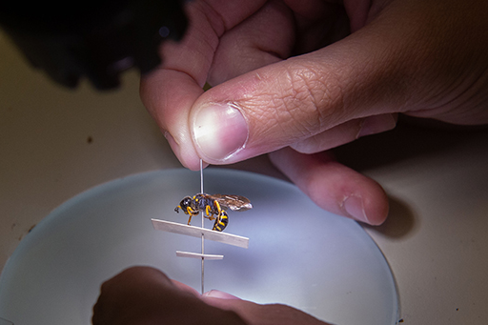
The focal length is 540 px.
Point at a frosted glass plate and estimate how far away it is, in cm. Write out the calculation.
Pixel: (253, 274)
Edges: (4, 268), (378, 251)
Apparent span = √((378 - 4)² + (268 - 251)²) = 374 px
True span ≈ 9.4 cm
Depth = focal length × true span / apparent span = 540 × 9.4 / 374 = 13.6 cm
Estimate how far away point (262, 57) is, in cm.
15.7
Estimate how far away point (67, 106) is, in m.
0.19
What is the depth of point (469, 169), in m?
0.15
